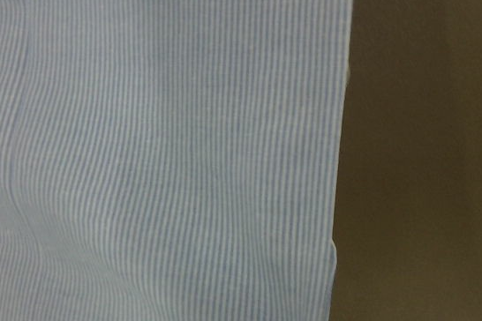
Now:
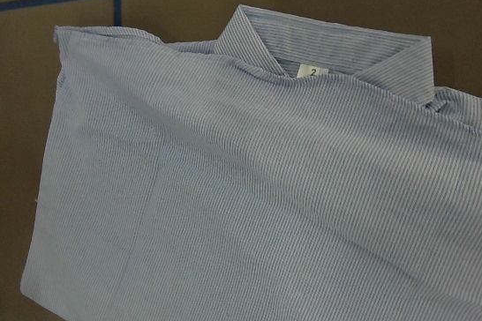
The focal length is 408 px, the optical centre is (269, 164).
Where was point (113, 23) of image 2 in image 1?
out of view
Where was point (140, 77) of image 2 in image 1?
out of view
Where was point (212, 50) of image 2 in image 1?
out of view
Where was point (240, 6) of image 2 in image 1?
out of view
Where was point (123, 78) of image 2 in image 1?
out of view
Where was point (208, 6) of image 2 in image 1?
out of view
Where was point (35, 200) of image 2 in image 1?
out of view
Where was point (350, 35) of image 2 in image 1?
out of view
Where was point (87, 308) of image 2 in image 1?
out of view
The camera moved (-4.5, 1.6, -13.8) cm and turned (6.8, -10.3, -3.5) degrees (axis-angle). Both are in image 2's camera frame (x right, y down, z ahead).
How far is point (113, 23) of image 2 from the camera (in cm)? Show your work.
Same point in image 1: out of view, so can't triangulate
Estimated depth ≈ 41.2 cm
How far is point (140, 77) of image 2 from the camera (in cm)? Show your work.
Same point in image 1: out of view, so can't triangulate
Estimated depth ≈ 37.5 cm
